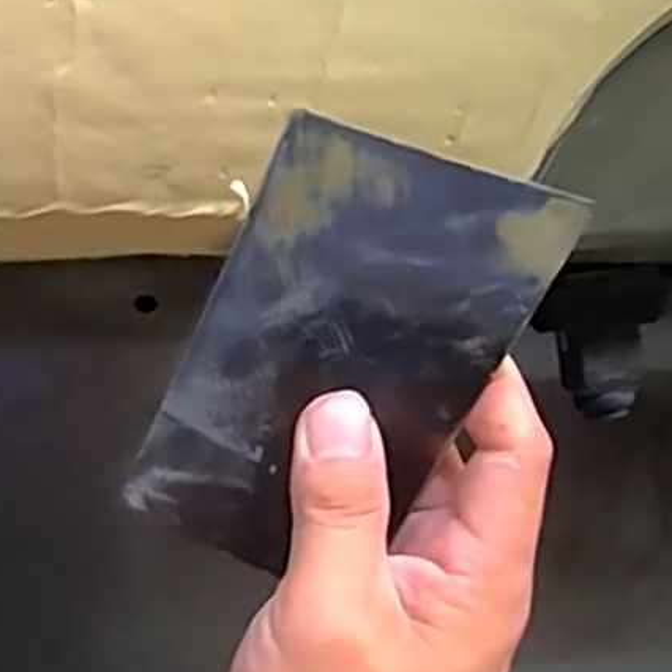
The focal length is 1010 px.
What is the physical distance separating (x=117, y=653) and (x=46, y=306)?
7.86 inches

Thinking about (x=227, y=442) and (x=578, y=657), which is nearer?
(x=227, y=442)

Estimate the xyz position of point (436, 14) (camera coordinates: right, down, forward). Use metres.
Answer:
(0.024, -0.076, 0.236)

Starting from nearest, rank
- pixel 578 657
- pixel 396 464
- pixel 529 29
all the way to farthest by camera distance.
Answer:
1. pixel 529 29
2. pixel 396 464
3. pixel 578 657

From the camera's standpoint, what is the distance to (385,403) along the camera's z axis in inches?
10.53

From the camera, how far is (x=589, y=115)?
0.859ft

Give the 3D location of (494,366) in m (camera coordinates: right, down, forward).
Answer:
(0.040, 0.008, 0.256)

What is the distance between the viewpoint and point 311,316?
262 mm

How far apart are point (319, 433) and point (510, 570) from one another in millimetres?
58

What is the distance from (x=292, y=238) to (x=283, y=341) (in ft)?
0.10

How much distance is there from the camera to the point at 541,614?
41.3cm

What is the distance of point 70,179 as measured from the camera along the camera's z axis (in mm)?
249

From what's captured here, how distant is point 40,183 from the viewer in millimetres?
249

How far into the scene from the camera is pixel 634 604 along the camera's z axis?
41.7 cm

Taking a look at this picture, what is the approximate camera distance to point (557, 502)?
1.263ft

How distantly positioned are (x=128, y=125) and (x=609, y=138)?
0.408 feet

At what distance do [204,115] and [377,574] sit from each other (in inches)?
4.63

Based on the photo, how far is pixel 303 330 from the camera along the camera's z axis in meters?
0.26

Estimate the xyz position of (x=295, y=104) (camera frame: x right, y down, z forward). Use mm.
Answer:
(-10, -56, 241)

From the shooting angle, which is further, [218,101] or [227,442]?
[227,442]

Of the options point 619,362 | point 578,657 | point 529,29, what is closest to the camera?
point 529,29

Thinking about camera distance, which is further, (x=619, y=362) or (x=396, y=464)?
(x=619, y=362)

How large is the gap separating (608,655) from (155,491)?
236 mm
